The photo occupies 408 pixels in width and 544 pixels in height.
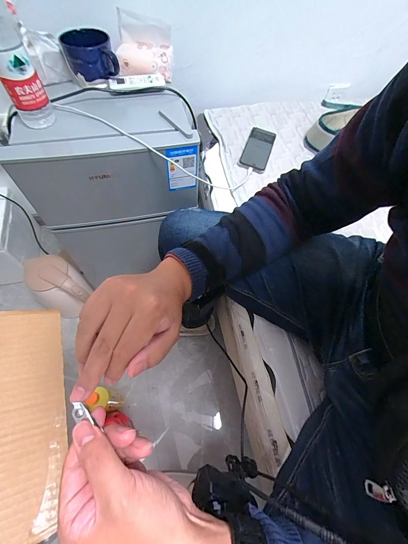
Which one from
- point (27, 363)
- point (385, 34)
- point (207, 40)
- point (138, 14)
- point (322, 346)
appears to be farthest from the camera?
point (385, 34)

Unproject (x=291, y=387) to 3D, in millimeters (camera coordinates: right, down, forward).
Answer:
(160, 210, 461)

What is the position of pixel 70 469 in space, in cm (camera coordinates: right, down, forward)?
(-11.5, 17.0, 21.8)

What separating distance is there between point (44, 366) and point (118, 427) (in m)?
0.15

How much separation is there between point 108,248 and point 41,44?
0.54 metres

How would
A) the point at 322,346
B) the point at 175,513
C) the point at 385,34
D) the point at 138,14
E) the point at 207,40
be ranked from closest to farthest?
the point at 175,513, the point at 322,346, the point at 138,14, the point at 207,40, the point at 385,34

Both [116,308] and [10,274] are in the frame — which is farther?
[10,274]

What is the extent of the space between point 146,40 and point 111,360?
734mm

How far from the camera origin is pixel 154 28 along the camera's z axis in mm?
580

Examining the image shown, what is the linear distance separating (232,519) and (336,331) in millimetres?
299

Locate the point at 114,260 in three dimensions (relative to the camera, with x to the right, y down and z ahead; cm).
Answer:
(-33.5, -4.4, 94.8)

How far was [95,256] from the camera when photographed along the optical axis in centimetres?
90.3

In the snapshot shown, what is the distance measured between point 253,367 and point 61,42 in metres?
0.82

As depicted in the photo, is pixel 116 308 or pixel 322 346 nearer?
pixel 116 308

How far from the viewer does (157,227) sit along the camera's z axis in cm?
90.1

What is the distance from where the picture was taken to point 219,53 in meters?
0.86

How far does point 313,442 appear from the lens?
0.37 metres

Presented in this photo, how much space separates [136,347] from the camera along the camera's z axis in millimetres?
239

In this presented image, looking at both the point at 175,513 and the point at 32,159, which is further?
the point at 32,159

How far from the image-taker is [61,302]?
3.163 ft

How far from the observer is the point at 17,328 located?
327 millimetres

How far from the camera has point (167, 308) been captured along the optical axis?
264 millimetres

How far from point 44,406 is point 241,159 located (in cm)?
69.4
